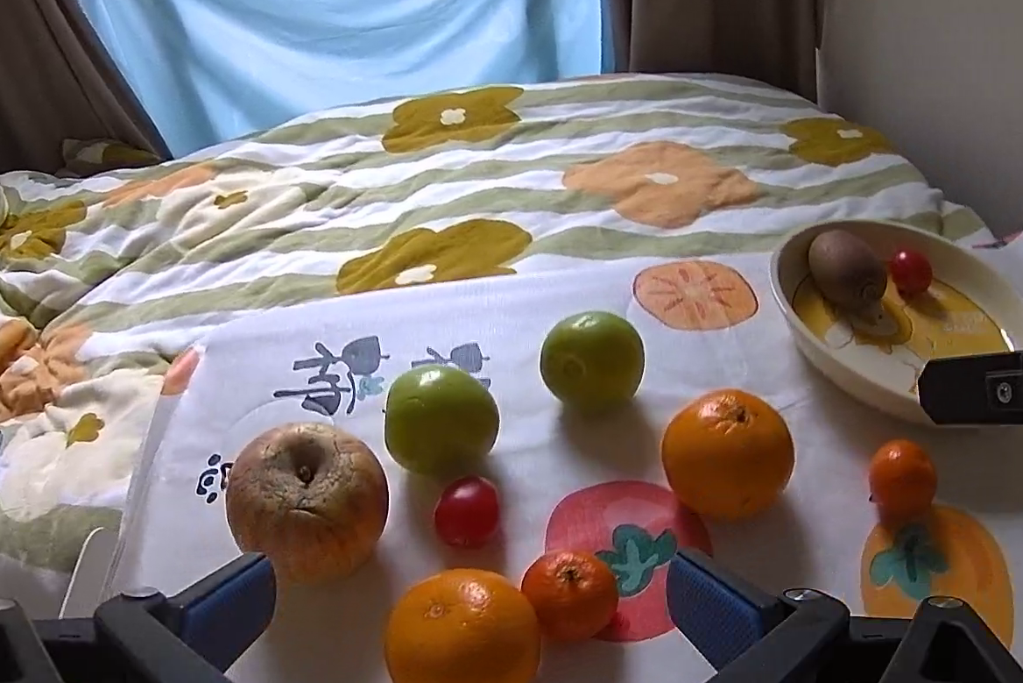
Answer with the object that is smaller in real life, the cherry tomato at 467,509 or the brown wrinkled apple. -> cherry tomato
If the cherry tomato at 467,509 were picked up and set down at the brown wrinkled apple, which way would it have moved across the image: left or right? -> left
